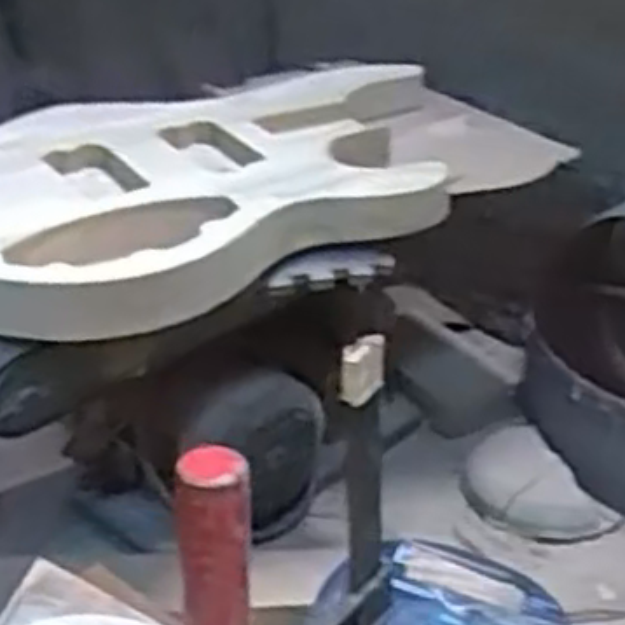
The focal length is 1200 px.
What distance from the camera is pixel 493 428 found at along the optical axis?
1119 millimetres

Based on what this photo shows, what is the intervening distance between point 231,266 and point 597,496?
0.42 metres

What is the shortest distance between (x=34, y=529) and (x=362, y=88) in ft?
1.54

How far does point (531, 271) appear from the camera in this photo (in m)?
1.27

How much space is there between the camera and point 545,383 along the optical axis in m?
1.04

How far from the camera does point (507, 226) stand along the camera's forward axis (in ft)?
4.16

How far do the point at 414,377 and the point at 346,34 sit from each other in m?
0.45

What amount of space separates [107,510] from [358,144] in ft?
1.21

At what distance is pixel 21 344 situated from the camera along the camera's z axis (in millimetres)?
759

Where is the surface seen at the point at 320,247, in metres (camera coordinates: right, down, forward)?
(0.006, -0.047, 0.857)

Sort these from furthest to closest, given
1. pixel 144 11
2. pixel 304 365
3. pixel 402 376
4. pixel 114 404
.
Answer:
pixel 144 11, pixel 402 376, pixel 304 365, pixel 114 404

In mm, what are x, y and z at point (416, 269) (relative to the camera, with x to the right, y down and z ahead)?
(118, -49, 1358)

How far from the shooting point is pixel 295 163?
0.89 metres

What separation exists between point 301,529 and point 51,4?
97.9 cm

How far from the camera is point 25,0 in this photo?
1.71m

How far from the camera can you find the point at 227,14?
4.902ft

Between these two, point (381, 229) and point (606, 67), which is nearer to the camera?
point (381, 229)

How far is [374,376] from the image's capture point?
623 mm

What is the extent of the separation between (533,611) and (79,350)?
398mm

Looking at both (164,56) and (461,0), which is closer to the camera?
(461,0)

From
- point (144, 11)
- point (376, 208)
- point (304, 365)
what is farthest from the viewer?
point (144, 11)

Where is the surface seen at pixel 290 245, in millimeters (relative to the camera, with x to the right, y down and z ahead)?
(-15, -47, 840)

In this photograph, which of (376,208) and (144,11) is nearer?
(376,208)
